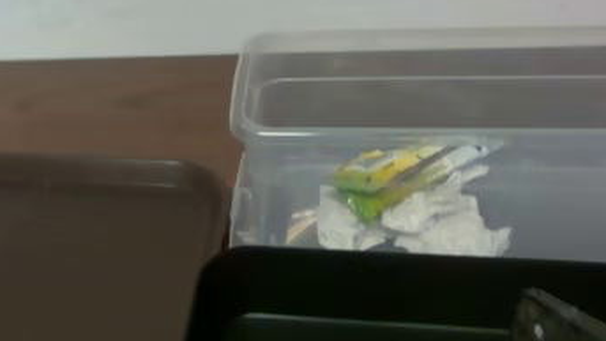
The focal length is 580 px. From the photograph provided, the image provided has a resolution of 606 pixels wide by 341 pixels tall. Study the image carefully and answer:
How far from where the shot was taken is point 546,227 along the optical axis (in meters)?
0.382

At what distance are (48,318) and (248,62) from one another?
0.617 ft

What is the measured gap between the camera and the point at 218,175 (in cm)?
40.3

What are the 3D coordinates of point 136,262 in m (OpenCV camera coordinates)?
(-0.102, 0.056, 0.344)

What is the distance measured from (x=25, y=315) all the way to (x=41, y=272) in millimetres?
33

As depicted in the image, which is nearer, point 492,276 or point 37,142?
point 492,276

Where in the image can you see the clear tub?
[504, 129]

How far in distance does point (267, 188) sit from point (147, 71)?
0.252 meters

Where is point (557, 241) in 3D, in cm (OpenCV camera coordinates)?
(15.0, 4.1, 37.2)

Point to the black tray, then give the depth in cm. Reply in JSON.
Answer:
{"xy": [257, 297], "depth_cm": 31.1}

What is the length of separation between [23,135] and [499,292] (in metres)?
0.385

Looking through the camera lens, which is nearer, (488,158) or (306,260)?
(306,260)

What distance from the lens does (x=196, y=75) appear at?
0.567 meters

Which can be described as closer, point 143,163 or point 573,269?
point 573,269

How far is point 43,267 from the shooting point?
335 millimetres

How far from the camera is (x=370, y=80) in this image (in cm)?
39.0

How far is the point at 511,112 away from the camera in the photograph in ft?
1.352

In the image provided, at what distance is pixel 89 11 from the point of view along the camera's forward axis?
57.1cm

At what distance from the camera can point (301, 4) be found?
58.6cm
